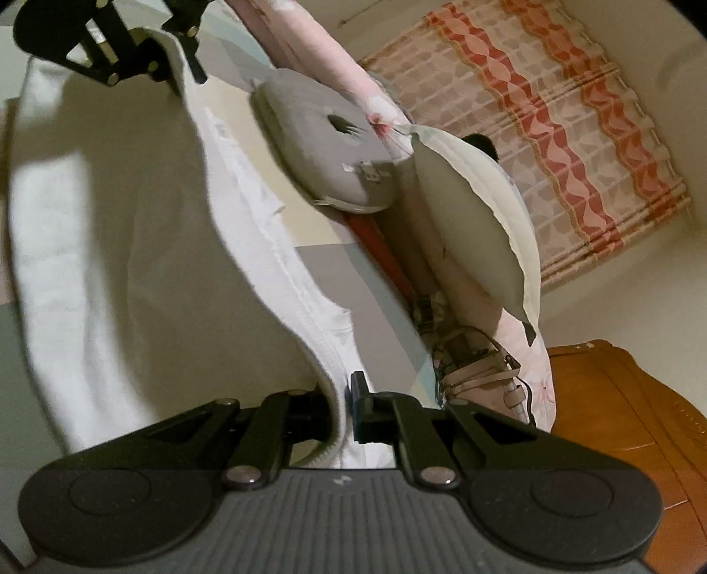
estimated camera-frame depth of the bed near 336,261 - 46 centimetres
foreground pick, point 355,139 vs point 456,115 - Point 355,139
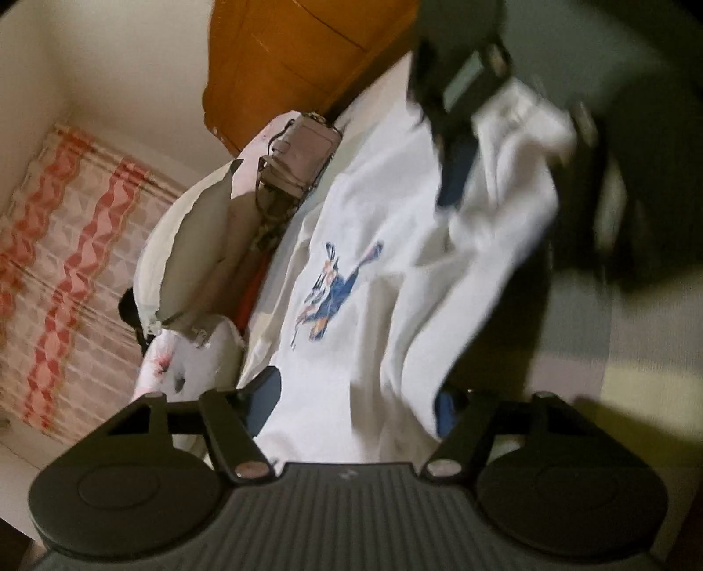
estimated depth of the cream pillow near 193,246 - 67 centimetres
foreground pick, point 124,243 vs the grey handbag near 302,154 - The grey handbag near 302,154
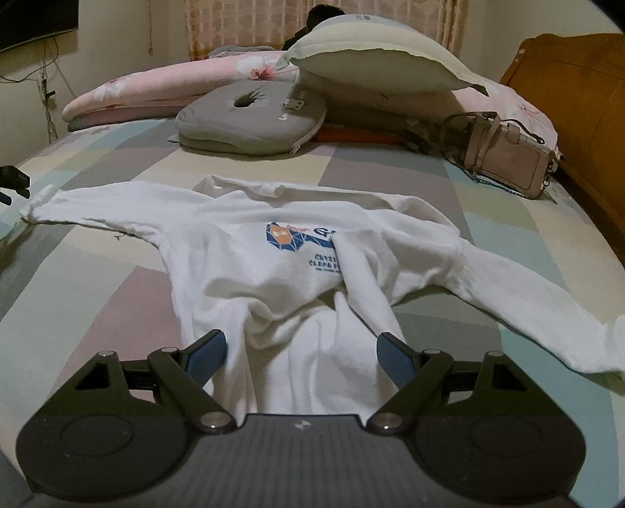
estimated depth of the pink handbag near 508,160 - 50 centimetres
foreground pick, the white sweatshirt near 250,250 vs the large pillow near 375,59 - The white sweatshirt
